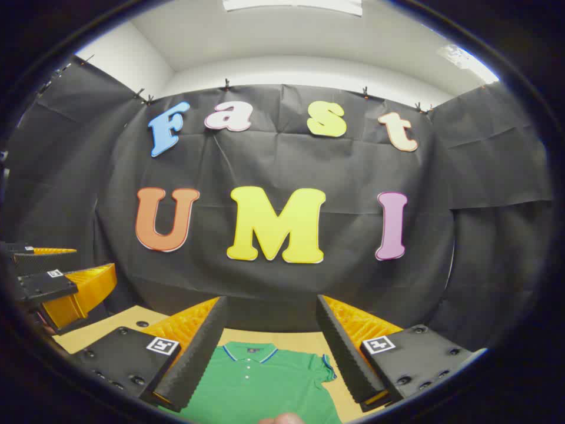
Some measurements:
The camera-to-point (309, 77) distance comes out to 86.9 centimetres.
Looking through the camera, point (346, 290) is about 65.3 centimetres away.
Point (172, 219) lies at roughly 66.6 centimetres from the camera.
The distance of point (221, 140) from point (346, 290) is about 87.5 centimetres.
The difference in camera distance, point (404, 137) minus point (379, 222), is 10.7 centimetres.
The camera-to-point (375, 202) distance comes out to 71.4 centimetres.
